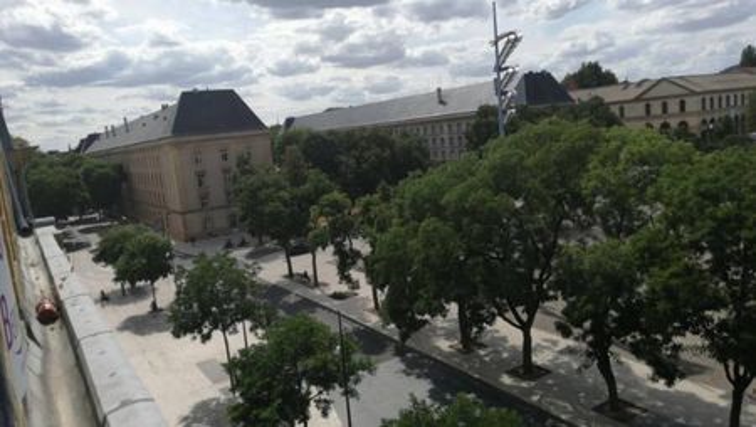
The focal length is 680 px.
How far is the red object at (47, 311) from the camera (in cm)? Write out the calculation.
Opposite edges: (46, 297), (46, 325)
True span ≈ 26.4 cm
Span in pixels = 325 − 297 = 28 px
Depth = focal length × true span ÷ span in pixels = 680 × 26.4 ÷ 28 = 641.1 cm
